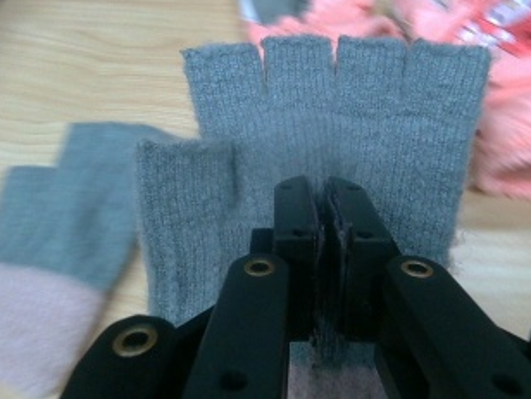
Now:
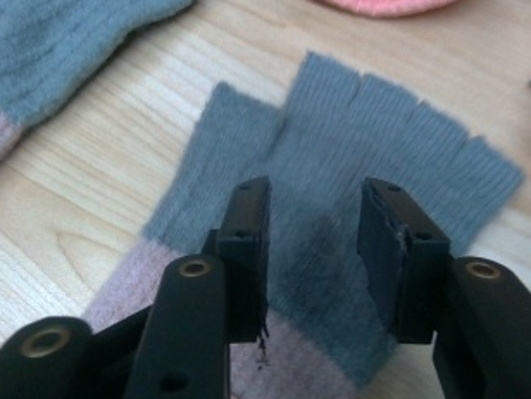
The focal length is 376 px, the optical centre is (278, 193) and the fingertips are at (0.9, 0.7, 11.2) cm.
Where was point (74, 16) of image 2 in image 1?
[115, 197]
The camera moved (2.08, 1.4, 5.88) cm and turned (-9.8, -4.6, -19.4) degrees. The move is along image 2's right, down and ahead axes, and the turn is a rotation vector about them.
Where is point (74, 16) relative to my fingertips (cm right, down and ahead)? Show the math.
Match in image 1: (115, 197)
Lens distortion: small
With the camera's turn undone = (115, 197) rotated by (9.8, 4.6, 19.4) degrees = (164, 85)
Shift in x = 164 - 74 = 90 px
Pixels from centre = 164 - 278 = -114 px
Depth = (focal length × move right - pixels from centre × move ahead) / shift = (376 × 2.08 - (-114) × 5.88) / 90 = (782.08 - (-670.32)) / 90 = 1452.4 / 90 = 16.1 cm
Right of the camera = (x - centre x) × depth / focal length = (74 - 278) × 16.1 / 376 = -8.7 cm
Down from the camera = (y - centre y) × depth / focal length = (16 - 193) × 16.1 / 376 = -7.6 cm
Offset = (right, down, depth) - fingertips = (-8.7, -7.6, 16.1) - (0.9, 0.7, 11.2) = (-9.6, -8.3, 4.9) cm
Between the fingers? no
